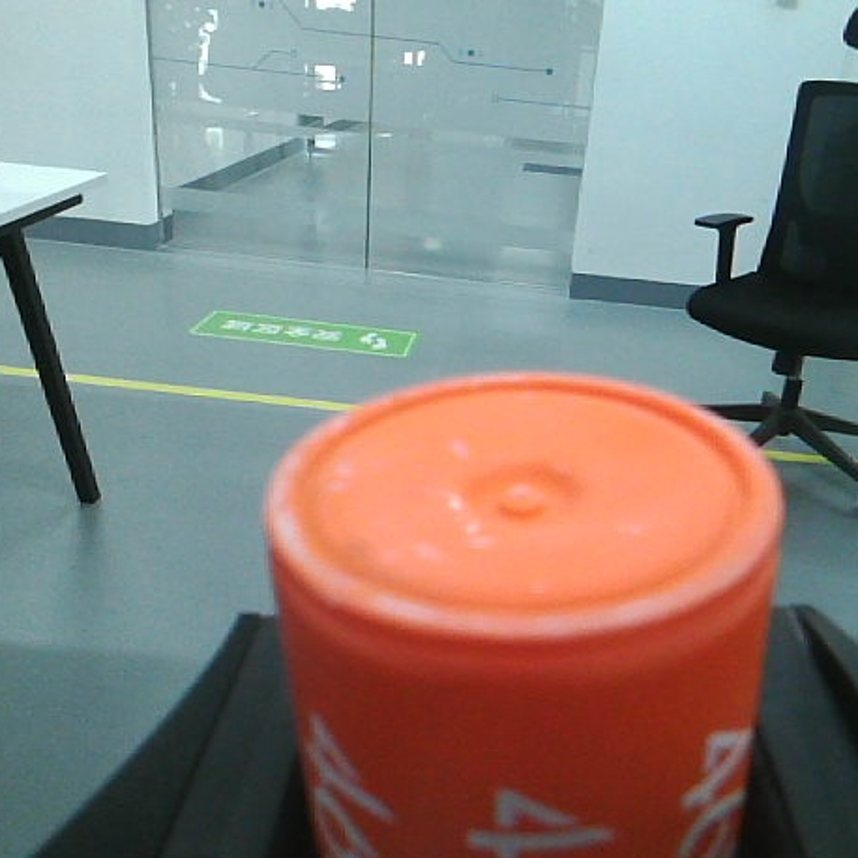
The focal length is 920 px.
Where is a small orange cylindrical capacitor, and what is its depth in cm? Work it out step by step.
Pixel: (523, 544)
Edge pixels: (281, 636), (767, 636)
Apparent size = 767 - 281 = 486 px
Physical size ≈ 4.1 cm
Depth = focal length · physical size / apparent size = 920 · 4.1 / 486 = 7.8 cm
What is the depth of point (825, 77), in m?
3.580
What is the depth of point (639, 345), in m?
3.470
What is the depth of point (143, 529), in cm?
200.8
